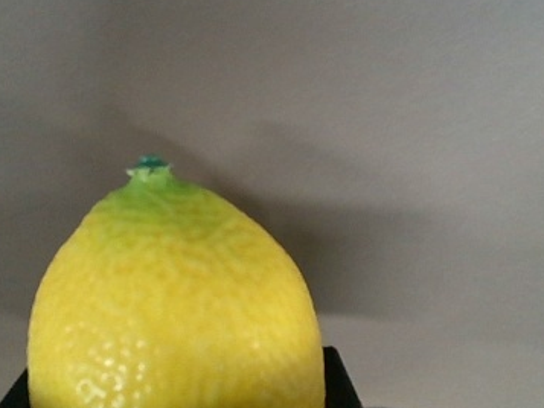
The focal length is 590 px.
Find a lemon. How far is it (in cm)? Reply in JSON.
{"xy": [179, 385], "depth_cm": 10.4}
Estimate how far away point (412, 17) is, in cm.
13.2
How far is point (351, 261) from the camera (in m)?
0.16
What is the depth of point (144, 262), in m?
0.11
